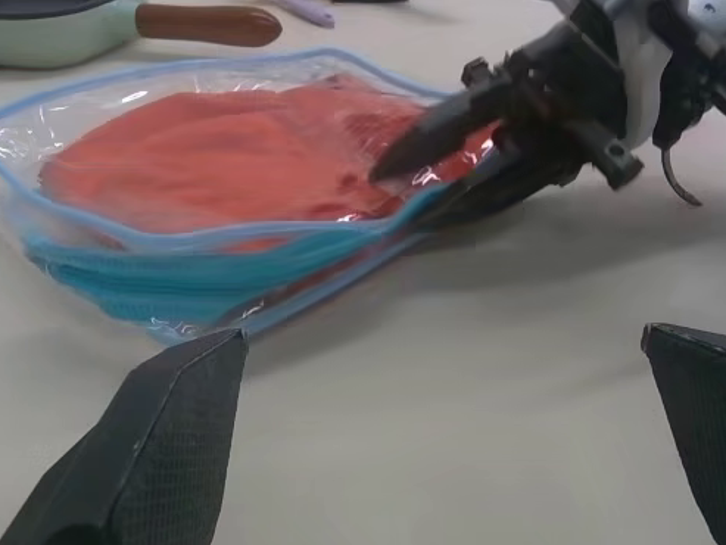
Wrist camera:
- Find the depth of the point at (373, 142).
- That's 0.278 m.
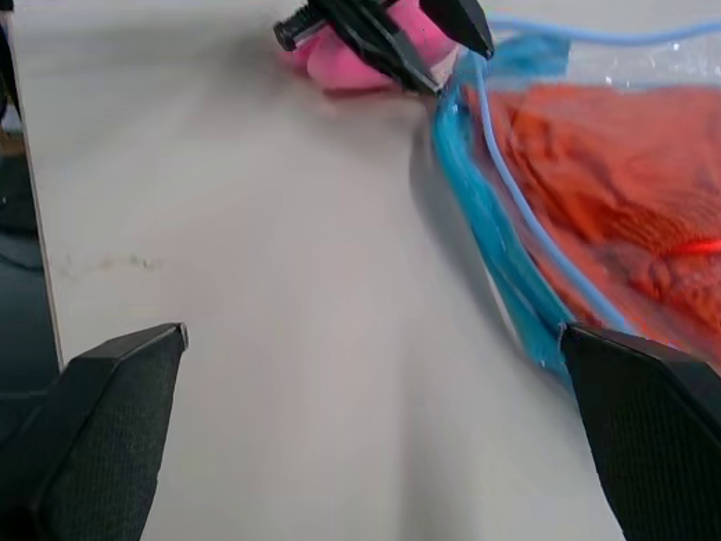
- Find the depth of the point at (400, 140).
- That's 0.281 m.
